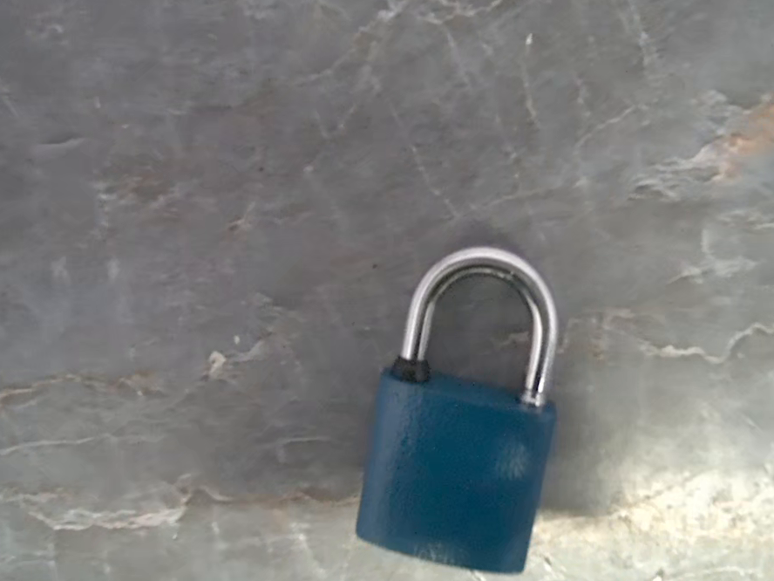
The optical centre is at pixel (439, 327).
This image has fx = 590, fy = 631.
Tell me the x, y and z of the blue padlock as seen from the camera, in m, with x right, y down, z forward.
(0.002, 0.021, 0.119)
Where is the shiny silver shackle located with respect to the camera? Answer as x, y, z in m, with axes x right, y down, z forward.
(0.003, -0.013, 0.125)
